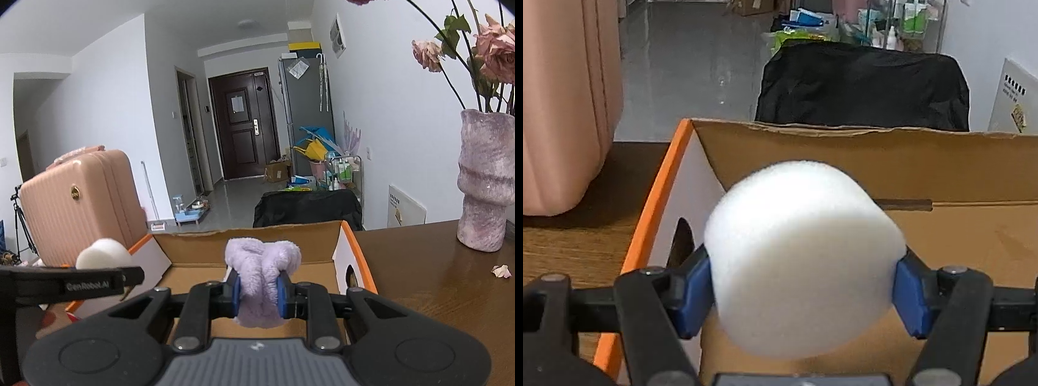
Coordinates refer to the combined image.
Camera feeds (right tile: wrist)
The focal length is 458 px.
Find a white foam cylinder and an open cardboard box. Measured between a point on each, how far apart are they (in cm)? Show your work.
White foam cylinder: at (803, 256), depth ≈ 11.4 cm
Open cardboard box: at (889, 152), depth ≈ 33.3 cm
Gap across the image ≈ 6.5 cm
Depth gap = 33.3 - 11.4 = 21.9 cm
Distance = √(gap across the image² + depth gap²) = √(6.5² + 21.9²) = 22.8 cm
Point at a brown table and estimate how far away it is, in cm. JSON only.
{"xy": [523, 262], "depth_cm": 26.2}
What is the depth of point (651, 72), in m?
2.643
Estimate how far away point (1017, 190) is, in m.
0.357
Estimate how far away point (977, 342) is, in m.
0.071
